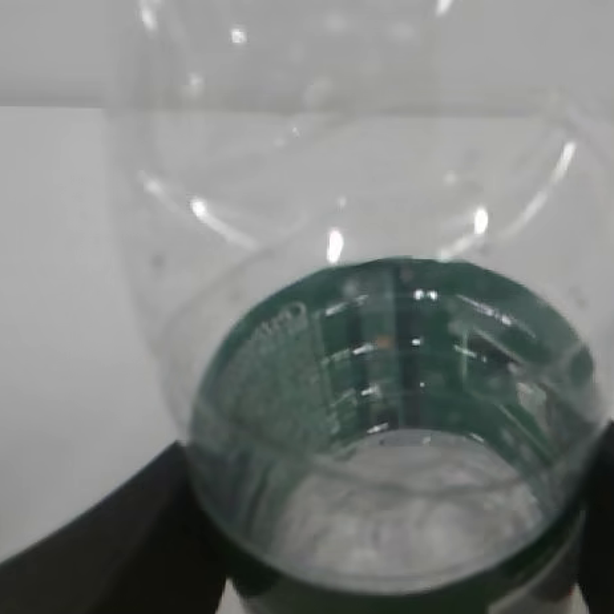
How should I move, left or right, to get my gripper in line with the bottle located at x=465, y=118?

right

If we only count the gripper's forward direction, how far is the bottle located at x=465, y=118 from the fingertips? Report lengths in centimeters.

26.7 cm

